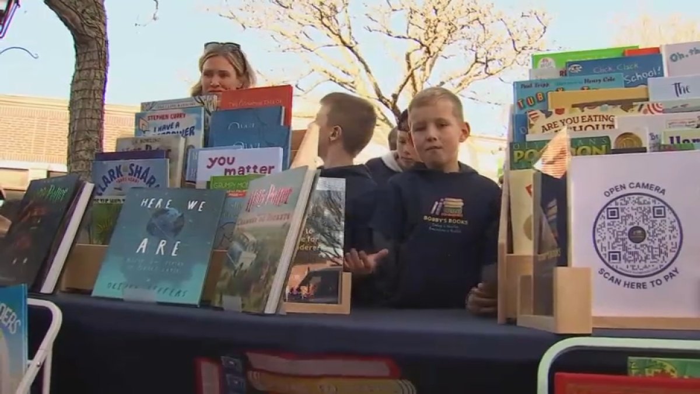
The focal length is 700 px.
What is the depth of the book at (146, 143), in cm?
175.5
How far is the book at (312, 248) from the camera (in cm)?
145.1
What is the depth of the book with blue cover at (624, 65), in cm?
149.3
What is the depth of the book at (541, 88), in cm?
149.6
